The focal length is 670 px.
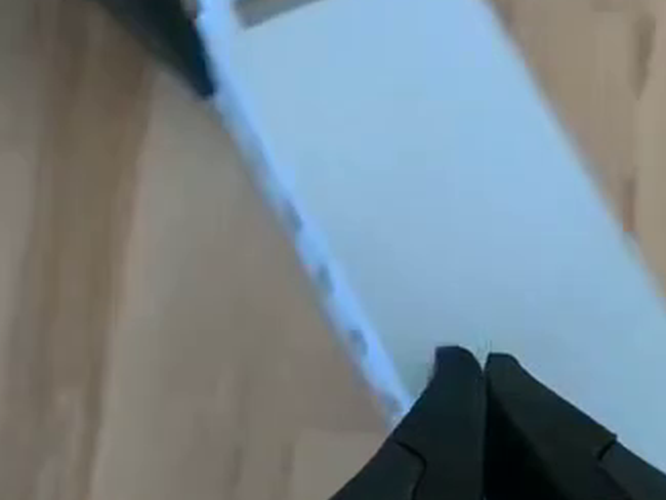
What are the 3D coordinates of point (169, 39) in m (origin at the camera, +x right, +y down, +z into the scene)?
(-0.037, -0.049, 0.163)

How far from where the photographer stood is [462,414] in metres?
0.08

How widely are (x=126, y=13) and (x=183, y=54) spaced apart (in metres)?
0.01

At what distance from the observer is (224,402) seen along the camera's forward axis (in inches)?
6.30

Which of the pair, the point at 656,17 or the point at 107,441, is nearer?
the point at 107,441

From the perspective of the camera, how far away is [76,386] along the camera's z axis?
16.1 cm

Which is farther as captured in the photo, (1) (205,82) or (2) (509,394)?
(1) (205,82)

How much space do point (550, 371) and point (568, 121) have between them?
85 millimetres

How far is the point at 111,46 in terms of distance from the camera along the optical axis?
0.587 ft

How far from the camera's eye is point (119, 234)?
0.17 m

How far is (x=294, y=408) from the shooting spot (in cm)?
16.0

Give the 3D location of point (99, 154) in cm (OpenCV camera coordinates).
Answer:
(-5.6, -2.3, 17.3)

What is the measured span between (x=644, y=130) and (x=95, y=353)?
15.3 centimetres

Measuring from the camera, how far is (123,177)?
0.17m

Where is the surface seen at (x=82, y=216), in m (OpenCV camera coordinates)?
(-0.059, -0.008, 0.169)

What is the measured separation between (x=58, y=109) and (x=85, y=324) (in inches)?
2.14

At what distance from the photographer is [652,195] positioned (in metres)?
0.17

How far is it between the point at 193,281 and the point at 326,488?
2.32 inches

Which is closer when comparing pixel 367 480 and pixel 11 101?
pixel 367 480

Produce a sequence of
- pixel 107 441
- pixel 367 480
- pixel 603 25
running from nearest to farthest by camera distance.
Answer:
pixel 367 480 → pixel 107 441 → pixel 603 25

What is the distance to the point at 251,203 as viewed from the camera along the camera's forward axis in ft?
0.56

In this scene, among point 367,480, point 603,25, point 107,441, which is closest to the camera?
point 367,480

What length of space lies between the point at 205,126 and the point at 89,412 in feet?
0.24
